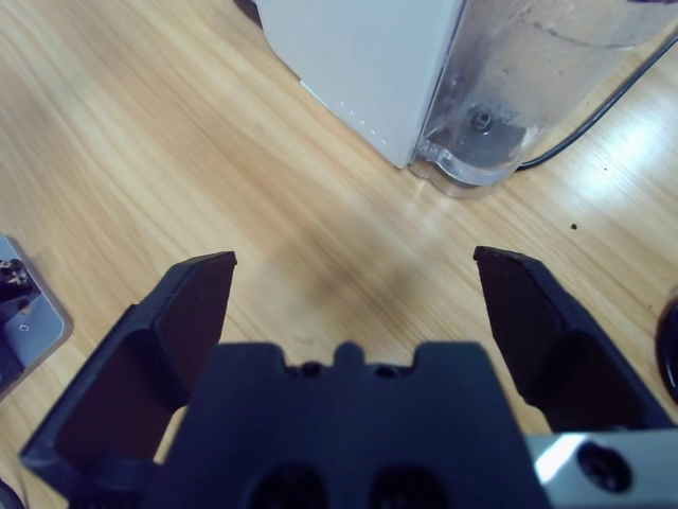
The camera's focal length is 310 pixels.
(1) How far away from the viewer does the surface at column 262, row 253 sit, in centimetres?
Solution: 24.9
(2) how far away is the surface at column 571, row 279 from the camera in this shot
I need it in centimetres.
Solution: 24.6
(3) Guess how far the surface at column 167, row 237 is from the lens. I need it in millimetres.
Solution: 252
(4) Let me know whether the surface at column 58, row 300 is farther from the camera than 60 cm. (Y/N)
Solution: N.
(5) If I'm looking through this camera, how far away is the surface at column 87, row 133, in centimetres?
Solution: 27.3
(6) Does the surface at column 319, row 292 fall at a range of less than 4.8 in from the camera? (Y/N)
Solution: N.
